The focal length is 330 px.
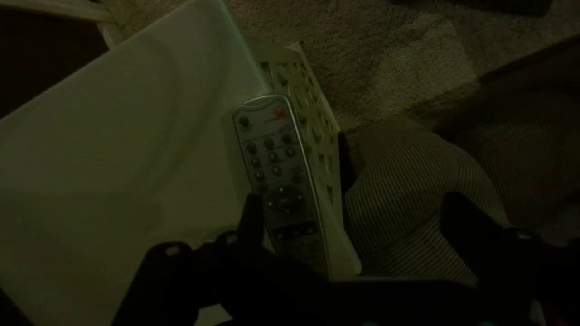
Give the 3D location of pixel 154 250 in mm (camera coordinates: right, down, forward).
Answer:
(-45, 28, 108)

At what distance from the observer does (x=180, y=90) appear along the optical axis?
0.252m

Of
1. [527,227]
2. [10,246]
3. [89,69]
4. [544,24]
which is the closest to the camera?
[89,69]

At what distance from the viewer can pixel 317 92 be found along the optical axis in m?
0.866

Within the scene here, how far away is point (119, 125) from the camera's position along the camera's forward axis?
10.44 inches

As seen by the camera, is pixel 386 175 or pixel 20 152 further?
pixel 386 175

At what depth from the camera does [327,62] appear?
929 mm

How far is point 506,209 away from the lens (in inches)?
22.01

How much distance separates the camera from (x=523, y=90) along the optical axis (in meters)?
0.574

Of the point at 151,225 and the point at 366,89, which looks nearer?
the point at 151,225

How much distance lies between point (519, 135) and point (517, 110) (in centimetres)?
4.5

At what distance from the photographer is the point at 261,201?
0.148 meters

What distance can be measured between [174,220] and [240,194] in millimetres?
67

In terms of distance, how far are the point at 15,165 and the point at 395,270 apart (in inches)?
15.31

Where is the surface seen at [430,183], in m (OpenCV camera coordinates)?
(0.184, 0.025, 0.444)

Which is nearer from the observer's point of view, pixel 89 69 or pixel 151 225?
pixel 89 69

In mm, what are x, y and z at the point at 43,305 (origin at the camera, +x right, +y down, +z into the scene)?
(-254, 144, 339)

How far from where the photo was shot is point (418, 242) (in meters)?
0.391

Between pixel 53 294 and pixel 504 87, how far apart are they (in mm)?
796

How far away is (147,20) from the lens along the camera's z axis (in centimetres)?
96.9

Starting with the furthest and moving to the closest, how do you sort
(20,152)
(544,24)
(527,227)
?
(544,24) → (527,227) → (20,152)

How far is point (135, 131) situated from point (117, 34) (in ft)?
2.868

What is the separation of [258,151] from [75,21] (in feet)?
2.826
